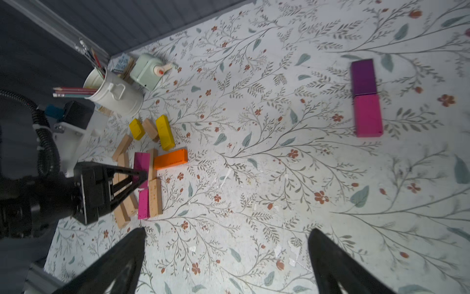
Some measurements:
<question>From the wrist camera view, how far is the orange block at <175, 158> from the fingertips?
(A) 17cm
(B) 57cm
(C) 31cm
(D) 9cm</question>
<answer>C</answer>
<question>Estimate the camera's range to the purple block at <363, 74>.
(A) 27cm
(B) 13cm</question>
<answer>A</answer>
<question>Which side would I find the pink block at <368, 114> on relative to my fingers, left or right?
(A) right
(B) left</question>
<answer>A</answer>
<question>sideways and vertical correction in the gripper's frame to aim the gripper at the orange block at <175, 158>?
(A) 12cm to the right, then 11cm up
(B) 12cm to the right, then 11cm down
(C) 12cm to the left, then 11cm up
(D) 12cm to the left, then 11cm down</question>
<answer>D</answer>
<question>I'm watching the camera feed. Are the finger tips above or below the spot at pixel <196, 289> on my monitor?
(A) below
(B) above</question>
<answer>B</answer>
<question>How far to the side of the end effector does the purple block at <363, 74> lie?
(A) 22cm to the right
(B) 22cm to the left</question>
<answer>A</answer>
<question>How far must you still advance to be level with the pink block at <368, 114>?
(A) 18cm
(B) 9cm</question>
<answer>A</answer>
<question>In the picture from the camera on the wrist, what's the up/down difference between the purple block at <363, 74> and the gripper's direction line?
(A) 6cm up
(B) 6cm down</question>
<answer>A</answer>
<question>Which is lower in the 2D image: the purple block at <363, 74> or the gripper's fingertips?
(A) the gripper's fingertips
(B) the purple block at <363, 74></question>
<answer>A</answer>
